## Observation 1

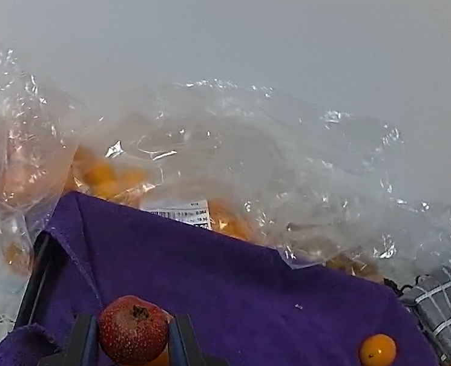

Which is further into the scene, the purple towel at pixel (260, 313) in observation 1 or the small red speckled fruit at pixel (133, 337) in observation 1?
the purple towel
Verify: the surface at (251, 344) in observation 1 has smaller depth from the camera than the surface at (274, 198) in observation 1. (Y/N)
Y
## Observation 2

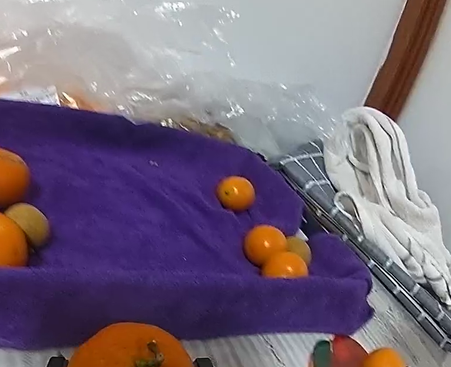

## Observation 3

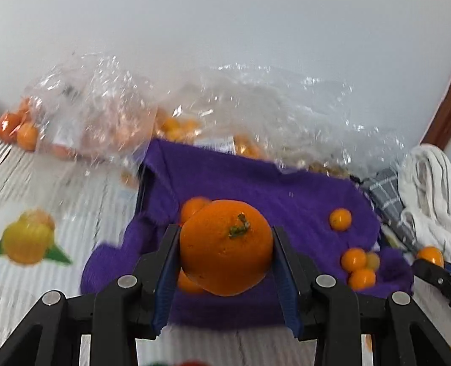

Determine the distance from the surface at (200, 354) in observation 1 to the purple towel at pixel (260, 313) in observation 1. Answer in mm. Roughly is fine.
~191 mm
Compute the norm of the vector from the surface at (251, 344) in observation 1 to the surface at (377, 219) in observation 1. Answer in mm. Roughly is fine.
~190 mm
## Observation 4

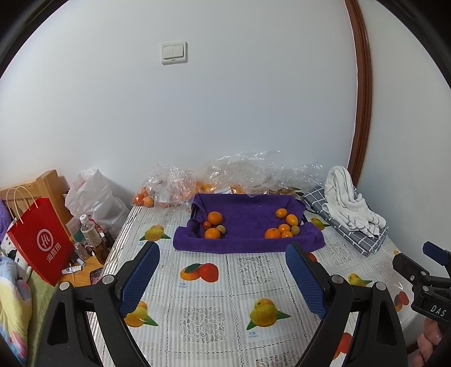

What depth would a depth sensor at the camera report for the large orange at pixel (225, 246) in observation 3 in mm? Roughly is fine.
~97 mm
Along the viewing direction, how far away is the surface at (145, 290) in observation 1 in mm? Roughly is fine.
~238 mm
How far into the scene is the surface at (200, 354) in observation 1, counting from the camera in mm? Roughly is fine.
~90 mm
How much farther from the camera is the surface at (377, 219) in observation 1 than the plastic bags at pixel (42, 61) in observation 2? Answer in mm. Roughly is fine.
50 mm
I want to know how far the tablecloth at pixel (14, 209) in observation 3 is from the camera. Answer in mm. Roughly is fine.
~200 mm
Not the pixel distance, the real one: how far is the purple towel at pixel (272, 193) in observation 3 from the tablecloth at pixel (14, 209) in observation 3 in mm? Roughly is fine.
~322 mm
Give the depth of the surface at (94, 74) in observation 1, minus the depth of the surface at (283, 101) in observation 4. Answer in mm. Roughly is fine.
-218 mm
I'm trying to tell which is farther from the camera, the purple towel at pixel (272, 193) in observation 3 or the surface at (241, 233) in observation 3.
the purple towel at pixel (272, 193) in observation 3
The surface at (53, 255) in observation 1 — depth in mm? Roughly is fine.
~189 mm
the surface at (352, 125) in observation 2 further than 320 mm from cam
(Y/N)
Y
